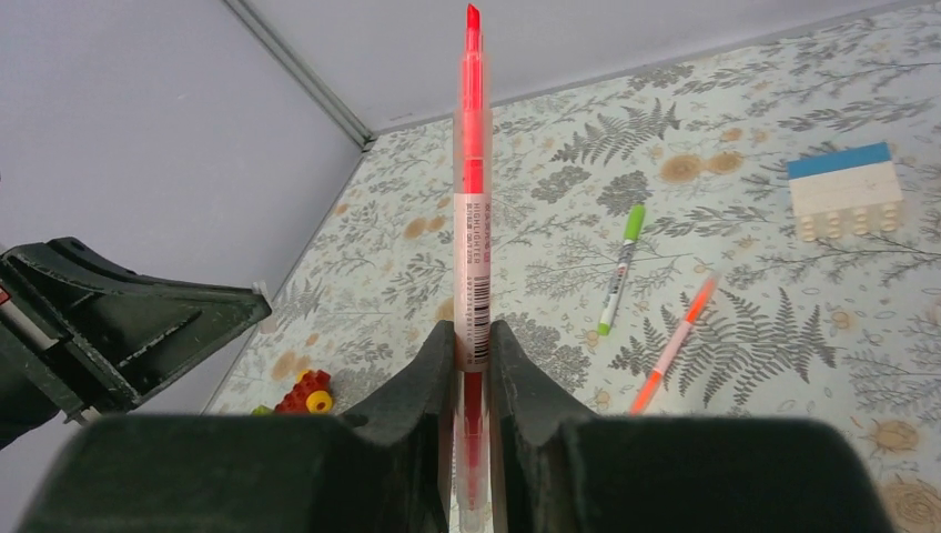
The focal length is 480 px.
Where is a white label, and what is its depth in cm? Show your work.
Location: (472, 204)
Edge pixels: (472, 193), (472, 371)
Apparent size = 371 − 193 = 178 px
Real size ≈ 4.7 cm
Depth = focal length × real size ÷ apparent size = 480 × 4.7 ÷ 178 = 12.7 cm
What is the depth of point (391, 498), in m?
0.053
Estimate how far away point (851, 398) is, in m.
0.305
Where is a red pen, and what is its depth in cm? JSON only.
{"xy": [472, 116], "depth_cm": 11.9}
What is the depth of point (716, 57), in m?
0.555
